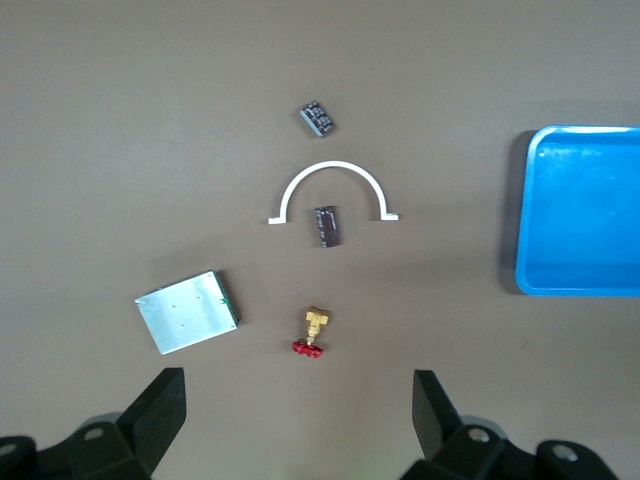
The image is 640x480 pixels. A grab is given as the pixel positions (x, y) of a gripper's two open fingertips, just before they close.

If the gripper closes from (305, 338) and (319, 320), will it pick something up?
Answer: No

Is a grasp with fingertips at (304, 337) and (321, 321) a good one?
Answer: No

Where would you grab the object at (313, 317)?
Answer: [[301, 327], [324, 332]]

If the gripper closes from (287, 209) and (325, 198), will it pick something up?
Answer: No

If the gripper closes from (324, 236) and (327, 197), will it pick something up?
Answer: No

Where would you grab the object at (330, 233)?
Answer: [[312, 228], [341, 223]]

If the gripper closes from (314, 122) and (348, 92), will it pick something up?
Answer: No

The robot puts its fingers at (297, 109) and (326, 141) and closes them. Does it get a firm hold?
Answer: Yes

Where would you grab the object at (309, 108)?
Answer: [[304, 131], [330, 109]]

